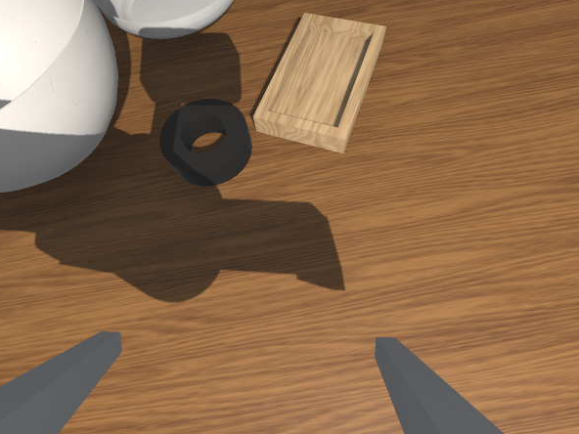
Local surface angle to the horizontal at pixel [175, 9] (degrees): 0 deg
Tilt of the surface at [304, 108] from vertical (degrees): 90 deg
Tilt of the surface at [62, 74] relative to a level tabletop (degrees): 89 deg
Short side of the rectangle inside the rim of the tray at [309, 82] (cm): 5.2 cm
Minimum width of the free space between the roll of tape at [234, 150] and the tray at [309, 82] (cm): 0.6 cm
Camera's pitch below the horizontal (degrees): 66 deg
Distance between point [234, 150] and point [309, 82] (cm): 8.5 cm
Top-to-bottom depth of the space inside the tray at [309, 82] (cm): 0.8 cm
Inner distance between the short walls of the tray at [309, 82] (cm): 9.6 cm
